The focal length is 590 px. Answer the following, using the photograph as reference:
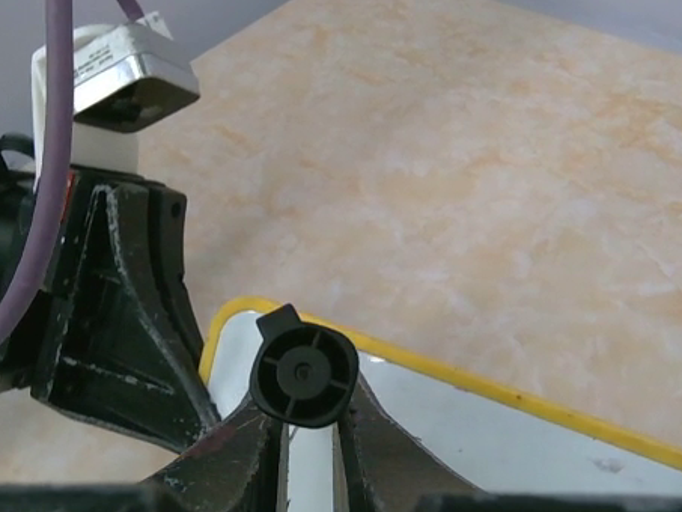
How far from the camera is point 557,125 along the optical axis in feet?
1.696

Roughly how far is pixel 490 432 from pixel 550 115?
39.5 cm

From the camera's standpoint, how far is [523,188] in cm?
47.4

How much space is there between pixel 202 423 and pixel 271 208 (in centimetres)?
28.5

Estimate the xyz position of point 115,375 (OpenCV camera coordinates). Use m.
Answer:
(-0.097, 0.051, 0.247)

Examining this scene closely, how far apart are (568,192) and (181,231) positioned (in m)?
0.318

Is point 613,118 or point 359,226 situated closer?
point 359,226

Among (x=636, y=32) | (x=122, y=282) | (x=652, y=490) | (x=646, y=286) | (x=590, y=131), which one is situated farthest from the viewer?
(x=636, y=32)

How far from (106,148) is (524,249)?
298mm

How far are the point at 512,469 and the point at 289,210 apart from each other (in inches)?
13.15

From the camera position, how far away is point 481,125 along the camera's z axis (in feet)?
1.743

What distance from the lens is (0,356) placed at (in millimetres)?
234

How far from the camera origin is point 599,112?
52.1 centimetres

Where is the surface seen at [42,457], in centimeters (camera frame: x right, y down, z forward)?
(-19.8, 13.3, 37.7)

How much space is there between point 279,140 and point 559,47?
28.9cm

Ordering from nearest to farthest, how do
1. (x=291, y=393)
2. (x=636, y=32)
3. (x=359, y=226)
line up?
(x=291, y=393)
(x=359, y=226)
(x=636, y=32)

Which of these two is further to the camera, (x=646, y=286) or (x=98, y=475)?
(x=646, y=286)

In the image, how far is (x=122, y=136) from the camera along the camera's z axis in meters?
0.262

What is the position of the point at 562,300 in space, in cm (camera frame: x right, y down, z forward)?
(15.0, 3.0, 40.0)

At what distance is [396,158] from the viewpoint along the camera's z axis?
1.704 feet

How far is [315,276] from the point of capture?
446mm

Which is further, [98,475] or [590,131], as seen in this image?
[590,131]

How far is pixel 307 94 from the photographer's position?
1.984ft
